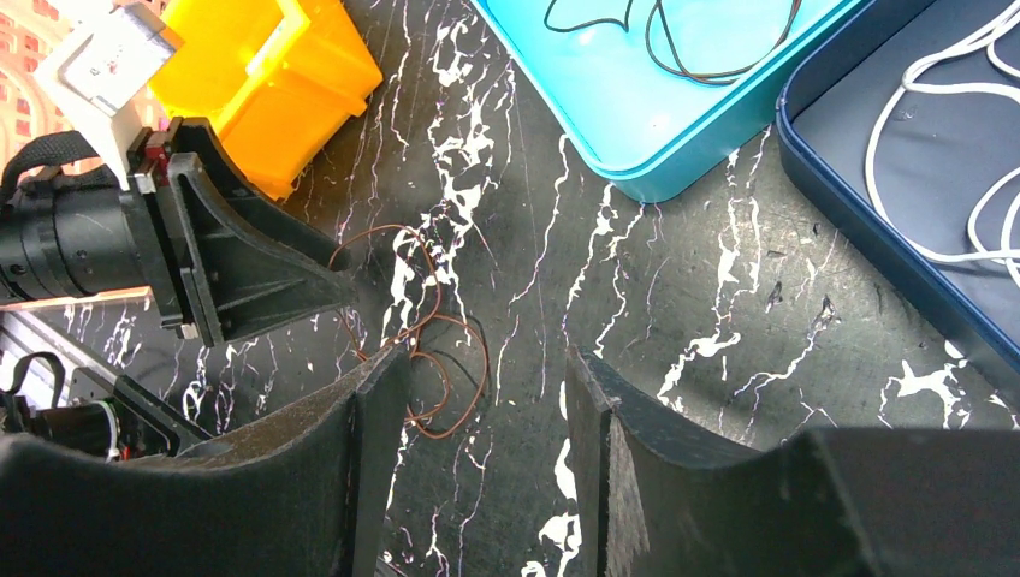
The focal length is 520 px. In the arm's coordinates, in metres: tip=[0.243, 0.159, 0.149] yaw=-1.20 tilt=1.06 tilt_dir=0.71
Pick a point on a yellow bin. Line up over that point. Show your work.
Yellow bin: pixel (265, 72)
Spot straight below the gripper: (629, 348)
Gap right in the image ~ -0.180 m
Gap up in the image ~ 0.158 m
Image right, in the arm's axes = (cos(yaw), sin(yaw)) = (cos(-1.20), sin(-1.20)) = (0.362, -0.932)
Image up, in the arm's axes = (-sin(yaw), cos(yaw)) = (0.932, 0.362)
Move = gap right * image right + gap up * image up = -0.180 * (0.362, -0.932) + 0.158 * (0.932, 0.362) = (0.082, 0.225) m
Goal = tip + move = (0.243, 0.159) + (0.082, 0.225) = (0.325, 0.384) m
Distance to move = sqrt(0.082**2 + 0.225**2) = 0.239 m
Already lined up (within 0.02 m)? 0.239 >= 0.02, so no
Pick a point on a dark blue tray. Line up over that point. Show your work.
Dark blue tray: pixel (842, 204)
Spot straight below the gripper: (629, 348)
Gap right in the image ~ 0.094 m
Gap up in the image ~ 0.051 m
Image right, in the arm's axes = (cos(yaw), sin(yaw)) = (cos(-1.20), sin(-1.20)) = (0.362, -0.932)
Image up, in the arm's axes = (-sin(yaw), cos(yaw)) = (0.932, 0.362)
Move = gap right * image right + gap up * image up = 0.094 * (0.362, -0.932) + 0.051 * (0.932, 0.362) = (0.082, -0.069) m
Goal = tip + move = (0.243, 0.159) + (0.082, -0.069) = (0.325, 0.090) m
Distance to move = sqrt(0.082**2 + (-0.069)**2) = 0.107 m
Already lined up (within 0.02 m)? 0.107 >= 0.02, so no
